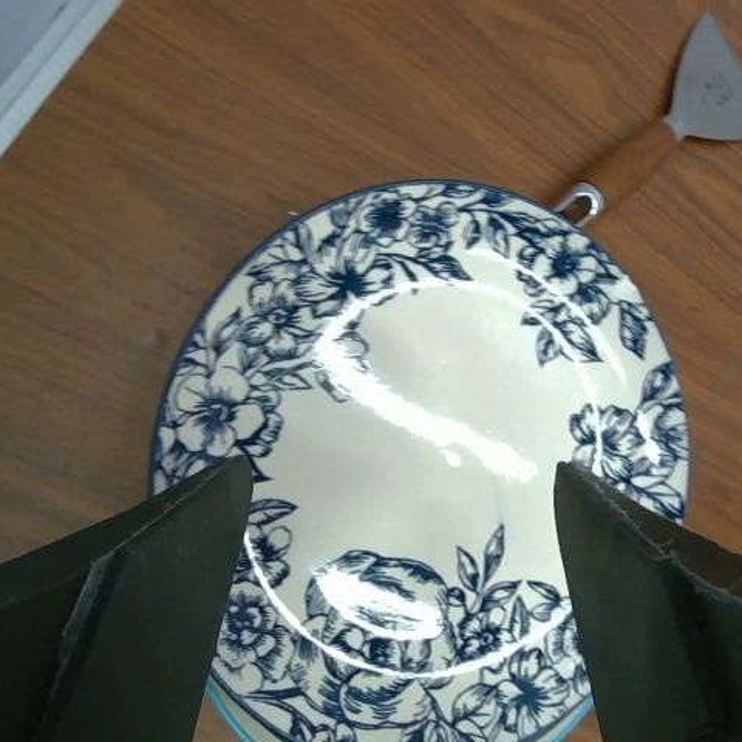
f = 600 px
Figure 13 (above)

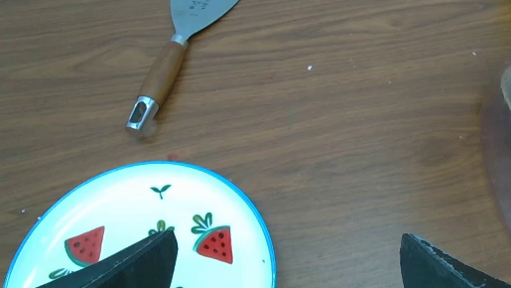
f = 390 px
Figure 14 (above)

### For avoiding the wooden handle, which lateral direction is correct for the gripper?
right

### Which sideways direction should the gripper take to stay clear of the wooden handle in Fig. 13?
left

